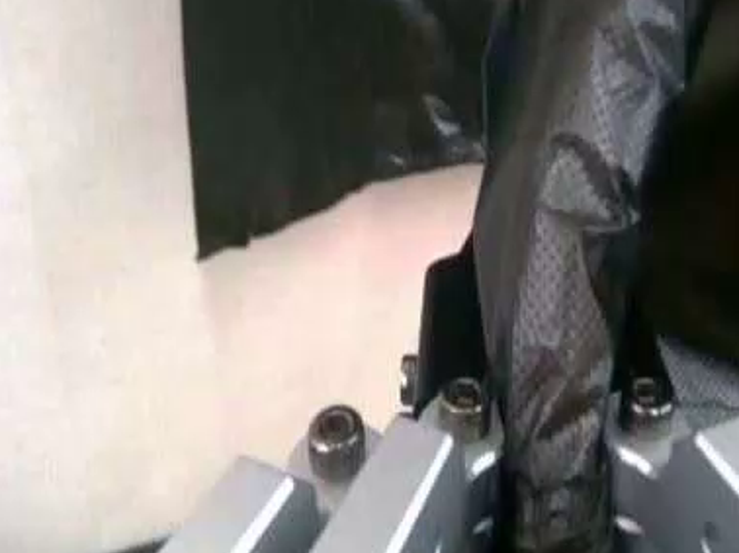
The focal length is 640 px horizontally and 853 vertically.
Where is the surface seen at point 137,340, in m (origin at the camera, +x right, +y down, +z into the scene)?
(-0.143, 0.030, 0.425)

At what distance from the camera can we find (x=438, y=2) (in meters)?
0.333

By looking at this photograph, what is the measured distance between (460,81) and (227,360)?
0.215m

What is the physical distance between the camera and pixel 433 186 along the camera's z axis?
427 mm

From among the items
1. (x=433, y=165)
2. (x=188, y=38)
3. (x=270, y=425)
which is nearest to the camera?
(x=188, y=38)

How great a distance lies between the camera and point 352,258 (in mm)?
441

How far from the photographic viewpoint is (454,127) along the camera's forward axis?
38.3cm

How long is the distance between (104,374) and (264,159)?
0.183 metres

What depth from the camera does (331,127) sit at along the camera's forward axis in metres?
0.336

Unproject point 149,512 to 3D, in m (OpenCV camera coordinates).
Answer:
(-0.161, 0.132, 0.509)

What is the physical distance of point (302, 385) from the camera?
0.488 metres

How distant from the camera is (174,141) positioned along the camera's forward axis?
0.358 meters

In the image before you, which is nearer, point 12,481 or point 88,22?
point 88,22

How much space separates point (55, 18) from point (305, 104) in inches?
4.60

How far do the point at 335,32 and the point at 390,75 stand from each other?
44 mm

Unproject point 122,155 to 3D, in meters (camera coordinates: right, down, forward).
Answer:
(-0.129, -0.049, 0.357)

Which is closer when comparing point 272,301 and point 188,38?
point 188,38

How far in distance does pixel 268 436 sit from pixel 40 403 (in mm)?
152

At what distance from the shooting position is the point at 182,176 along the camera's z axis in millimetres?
369

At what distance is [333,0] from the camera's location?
0.299 metres

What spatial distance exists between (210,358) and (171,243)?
80mm

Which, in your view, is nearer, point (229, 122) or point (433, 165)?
point (229, 122)

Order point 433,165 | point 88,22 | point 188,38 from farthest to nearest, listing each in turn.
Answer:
1. point 433,165
2. point 88,22
3. point 188,38
